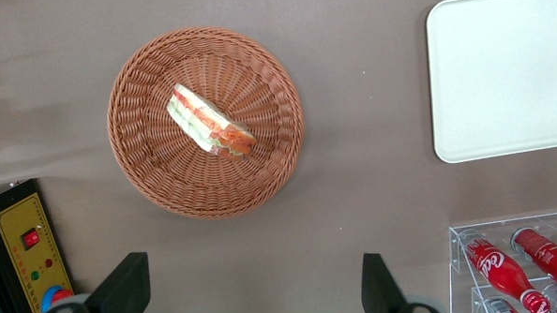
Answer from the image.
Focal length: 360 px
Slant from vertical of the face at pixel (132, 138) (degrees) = 32
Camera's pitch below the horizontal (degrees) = 75
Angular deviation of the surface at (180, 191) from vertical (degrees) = 35
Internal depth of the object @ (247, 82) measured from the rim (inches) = 1.8
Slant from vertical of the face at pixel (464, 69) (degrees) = 90
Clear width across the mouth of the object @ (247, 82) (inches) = 10.8
